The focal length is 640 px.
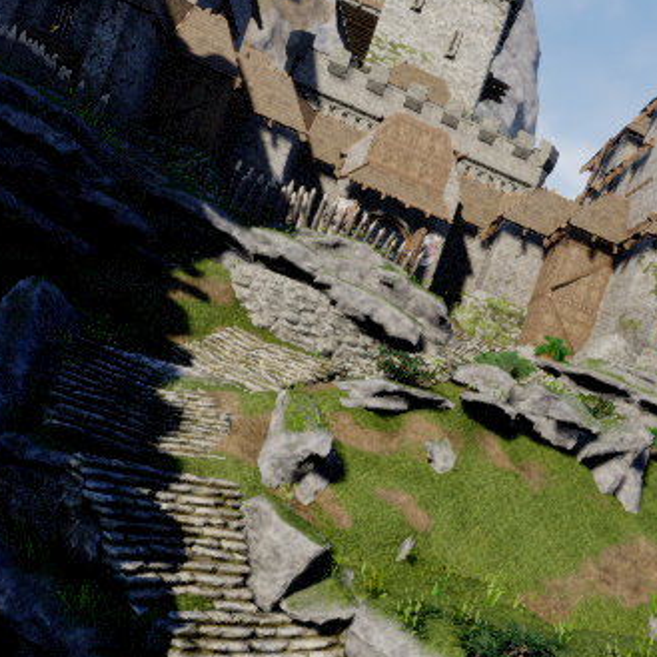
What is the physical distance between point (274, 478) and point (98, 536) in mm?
4854

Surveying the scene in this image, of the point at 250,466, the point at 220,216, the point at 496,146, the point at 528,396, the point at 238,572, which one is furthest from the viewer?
the point at 496,146

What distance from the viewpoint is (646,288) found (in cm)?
2959

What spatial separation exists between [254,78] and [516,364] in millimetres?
23248

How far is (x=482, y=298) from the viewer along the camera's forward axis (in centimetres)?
3545

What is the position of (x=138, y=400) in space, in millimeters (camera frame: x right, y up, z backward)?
(-5061, -2164, -18841)

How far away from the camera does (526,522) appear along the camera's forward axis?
724 inches

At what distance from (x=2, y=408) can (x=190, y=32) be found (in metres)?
24.1

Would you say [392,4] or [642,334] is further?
[392,4]

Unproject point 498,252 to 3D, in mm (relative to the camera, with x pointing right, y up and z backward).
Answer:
(9666, 4106, -36210)

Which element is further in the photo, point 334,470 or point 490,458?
point 490,458

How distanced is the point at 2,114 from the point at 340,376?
12153 mm

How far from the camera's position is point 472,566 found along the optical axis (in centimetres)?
1618

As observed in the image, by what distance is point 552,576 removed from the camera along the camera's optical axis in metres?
16.7

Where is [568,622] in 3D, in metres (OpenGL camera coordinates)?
(5.87, -7.23, -14.06)

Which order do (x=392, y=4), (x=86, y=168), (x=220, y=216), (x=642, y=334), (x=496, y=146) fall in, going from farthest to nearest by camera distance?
(x=392, y=4), (x=496, y=146), (x=642, y=334), (x=220, y=216), (x=86, y=168)

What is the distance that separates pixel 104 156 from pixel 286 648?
18402mm

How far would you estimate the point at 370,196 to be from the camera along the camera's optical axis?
36837 millimetres

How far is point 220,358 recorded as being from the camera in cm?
2393

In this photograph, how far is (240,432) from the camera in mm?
18755

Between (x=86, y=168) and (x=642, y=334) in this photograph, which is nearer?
(x=86, y=168)

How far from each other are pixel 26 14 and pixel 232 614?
2736 centimetres

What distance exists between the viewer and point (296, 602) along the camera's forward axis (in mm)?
13916
